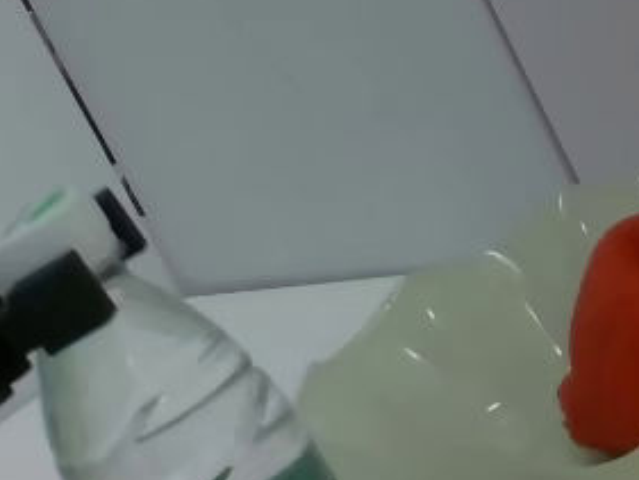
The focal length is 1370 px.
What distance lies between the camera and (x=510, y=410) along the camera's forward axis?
1.712 ft

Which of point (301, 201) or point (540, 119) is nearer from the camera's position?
point (540, 119)

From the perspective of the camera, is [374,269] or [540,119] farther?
[374,269]

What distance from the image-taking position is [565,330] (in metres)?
0.536

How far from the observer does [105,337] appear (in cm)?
33.6

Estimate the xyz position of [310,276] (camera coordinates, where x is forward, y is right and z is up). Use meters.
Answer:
(0.847, -0.006, -0.022)

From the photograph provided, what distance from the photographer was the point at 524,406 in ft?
1.709

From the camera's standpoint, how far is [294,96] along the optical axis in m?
0.762

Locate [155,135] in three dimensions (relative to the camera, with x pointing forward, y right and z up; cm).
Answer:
(89.5, -10.7, 6.8)

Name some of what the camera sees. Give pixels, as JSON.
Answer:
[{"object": "plate", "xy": [494, 437]}]

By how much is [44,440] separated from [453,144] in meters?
0.320

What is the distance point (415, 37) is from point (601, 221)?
0.541 feet

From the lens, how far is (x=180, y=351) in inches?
13.39

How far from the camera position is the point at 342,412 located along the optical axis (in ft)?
1.653

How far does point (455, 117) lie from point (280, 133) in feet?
0.484

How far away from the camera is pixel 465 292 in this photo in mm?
553

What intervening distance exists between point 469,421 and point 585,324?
0.290 feet

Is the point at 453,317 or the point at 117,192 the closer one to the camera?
the point at 453,317
